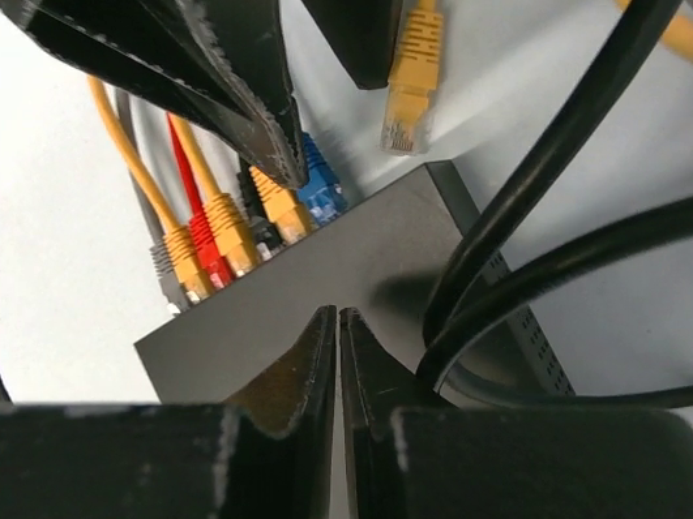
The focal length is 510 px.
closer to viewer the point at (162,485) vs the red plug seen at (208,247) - The point at (162,485).
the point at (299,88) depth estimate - 0.20 metres.
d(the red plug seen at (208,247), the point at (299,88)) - 0.07 metres.
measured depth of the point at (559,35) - 0.16 metres.
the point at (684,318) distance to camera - 0.15 metres.
